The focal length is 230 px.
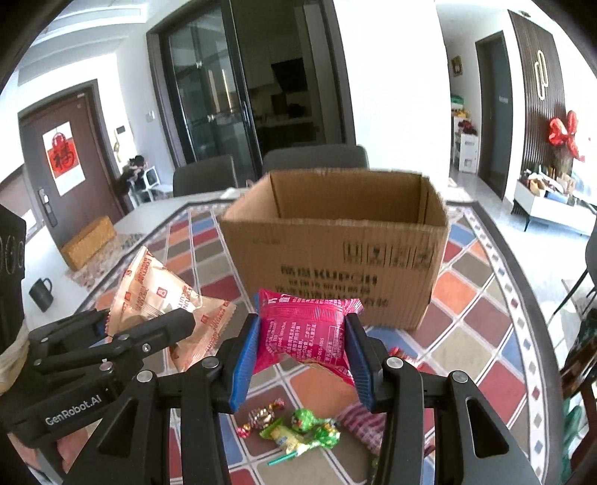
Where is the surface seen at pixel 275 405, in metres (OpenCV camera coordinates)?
(-0.026, 0.150, 0.197)

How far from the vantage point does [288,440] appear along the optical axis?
16.5 centimetres

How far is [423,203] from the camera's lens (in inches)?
10.66

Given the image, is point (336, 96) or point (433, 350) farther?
point (336, 96)

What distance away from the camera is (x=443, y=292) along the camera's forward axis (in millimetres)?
289

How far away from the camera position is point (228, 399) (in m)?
0.062

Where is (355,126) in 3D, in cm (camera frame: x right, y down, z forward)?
(31.4, -77.0, 117.2)

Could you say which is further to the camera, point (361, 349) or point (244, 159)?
point (244, 159)

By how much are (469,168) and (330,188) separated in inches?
139.02

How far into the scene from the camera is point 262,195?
32.4 cm

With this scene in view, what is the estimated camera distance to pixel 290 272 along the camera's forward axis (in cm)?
24.7

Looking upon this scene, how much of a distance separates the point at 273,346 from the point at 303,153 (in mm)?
725

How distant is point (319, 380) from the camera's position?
22.8cm

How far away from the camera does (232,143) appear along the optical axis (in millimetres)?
1598

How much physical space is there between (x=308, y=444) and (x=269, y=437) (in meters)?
0.043

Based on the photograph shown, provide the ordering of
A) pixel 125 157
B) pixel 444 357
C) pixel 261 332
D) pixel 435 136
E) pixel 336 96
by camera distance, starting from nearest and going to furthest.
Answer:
pixel 261 332 < pixel 444 357 < pixel 435 136 < pixel 336 96 < pixel 125 157

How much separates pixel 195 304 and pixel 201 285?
0.272m

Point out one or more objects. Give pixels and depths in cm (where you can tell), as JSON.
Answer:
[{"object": "gold packet", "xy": [168, 302], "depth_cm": 12.6}, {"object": "black mug", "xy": [40, 293]}, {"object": "pink snack packet", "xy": [306, 332], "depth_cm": 10.6}, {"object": "red striped wrapper", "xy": [360, 421], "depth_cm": 16.7}, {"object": "woven tissue box", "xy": [87, 242]}]
